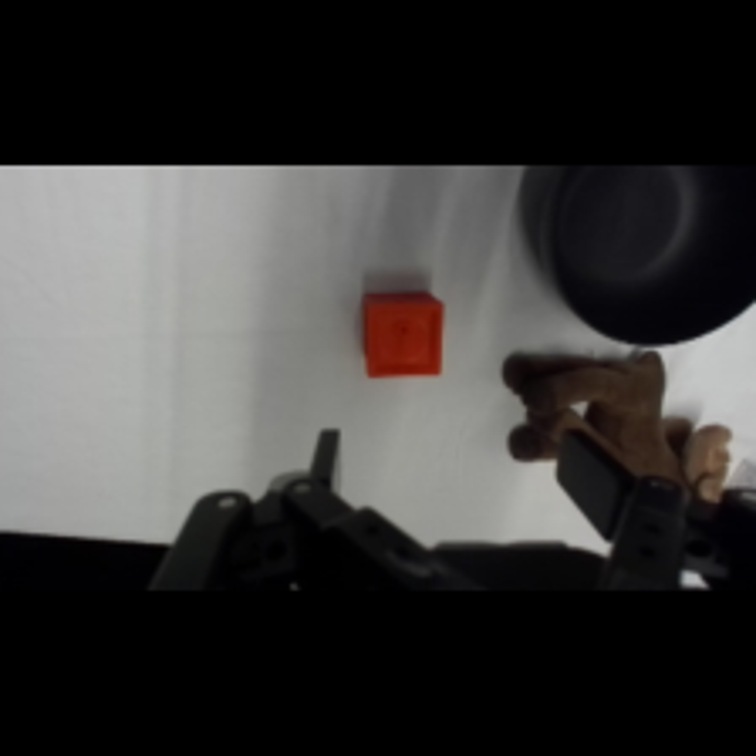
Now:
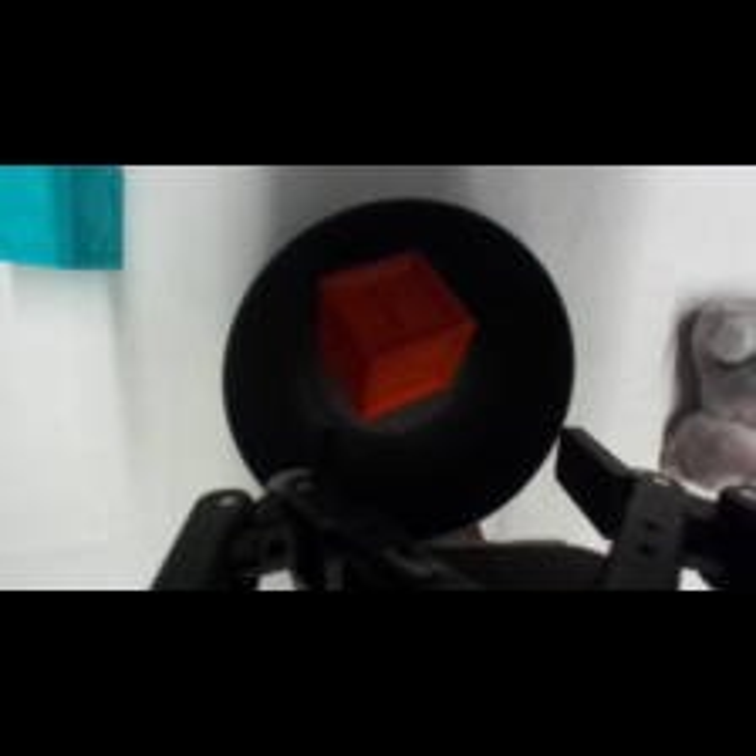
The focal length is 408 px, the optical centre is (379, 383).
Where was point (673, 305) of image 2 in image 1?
out of view
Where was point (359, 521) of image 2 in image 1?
on the gripper
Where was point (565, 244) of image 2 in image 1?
out of view
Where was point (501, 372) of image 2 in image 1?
[716, 233]
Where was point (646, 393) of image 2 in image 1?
out of view
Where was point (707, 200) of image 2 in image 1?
out of view
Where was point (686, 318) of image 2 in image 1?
out of view
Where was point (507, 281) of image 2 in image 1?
out of view
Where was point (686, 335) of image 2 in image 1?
out of view
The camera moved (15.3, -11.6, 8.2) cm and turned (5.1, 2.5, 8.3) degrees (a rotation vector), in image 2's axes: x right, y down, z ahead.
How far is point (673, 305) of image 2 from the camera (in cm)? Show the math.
Match in image 1: out of view, so can't triangulate
Depth by eye ≈ 27.7 cm
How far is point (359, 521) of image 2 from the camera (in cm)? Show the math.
Match in image 1: it moves with the camera, so can't triangulate
Depth by eye ≈ 9.0 cm
